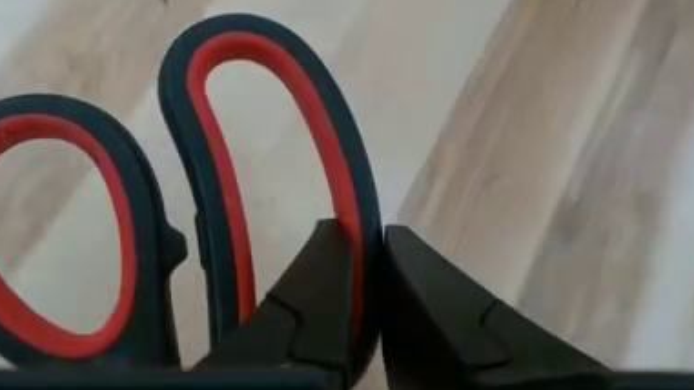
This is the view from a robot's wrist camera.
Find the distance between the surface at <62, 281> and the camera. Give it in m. around 0.169 metres
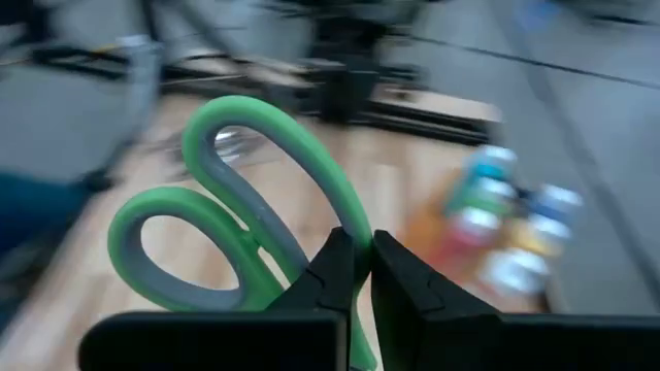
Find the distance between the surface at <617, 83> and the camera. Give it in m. around 2.962 metres
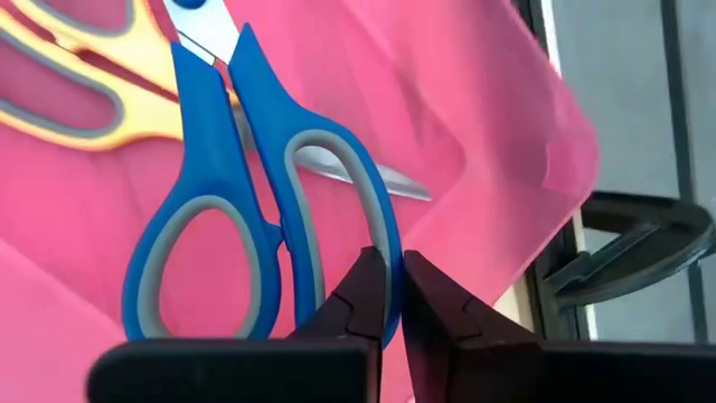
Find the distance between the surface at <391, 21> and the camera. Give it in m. around 0.181 metres
